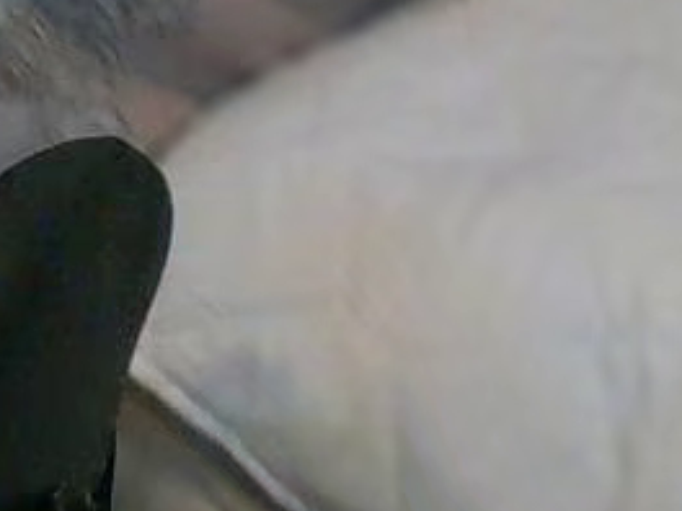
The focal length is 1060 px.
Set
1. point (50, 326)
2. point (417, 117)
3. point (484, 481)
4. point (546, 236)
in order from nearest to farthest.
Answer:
1. point (50, 326)
2. point (484, 481)
3. point (546, 236)
4. point (417, 117)

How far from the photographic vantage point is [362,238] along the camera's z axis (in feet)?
1.77

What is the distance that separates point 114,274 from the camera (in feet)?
0.30

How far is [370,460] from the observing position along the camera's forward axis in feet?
1.56

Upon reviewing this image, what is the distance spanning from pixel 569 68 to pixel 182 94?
239 millimetres

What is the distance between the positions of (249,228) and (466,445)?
0.17 m

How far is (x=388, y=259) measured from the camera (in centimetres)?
52.6

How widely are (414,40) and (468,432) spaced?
0.31m

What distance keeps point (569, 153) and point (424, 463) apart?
205 mm

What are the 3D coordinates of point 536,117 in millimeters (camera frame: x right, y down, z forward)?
(113, -80, 606)

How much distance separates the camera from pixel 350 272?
52.5 centimetres

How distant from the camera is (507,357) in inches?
18.76

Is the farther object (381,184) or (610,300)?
(381,184)

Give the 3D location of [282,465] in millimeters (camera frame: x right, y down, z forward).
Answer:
(-26, 96, 504)

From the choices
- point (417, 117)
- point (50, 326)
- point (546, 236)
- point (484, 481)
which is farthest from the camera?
point (417, 117)

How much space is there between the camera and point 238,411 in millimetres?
512

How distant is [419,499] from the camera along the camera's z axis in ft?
1.51

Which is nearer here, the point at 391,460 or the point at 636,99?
the point at 391,460

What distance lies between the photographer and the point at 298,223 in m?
0.55

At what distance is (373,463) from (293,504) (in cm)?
5.2

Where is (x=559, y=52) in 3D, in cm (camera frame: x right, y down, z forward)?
(14.0, -12.9, 66.2)

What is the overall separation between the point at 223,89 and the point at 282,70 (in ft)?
0.13

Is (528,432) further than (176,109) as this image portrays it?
No
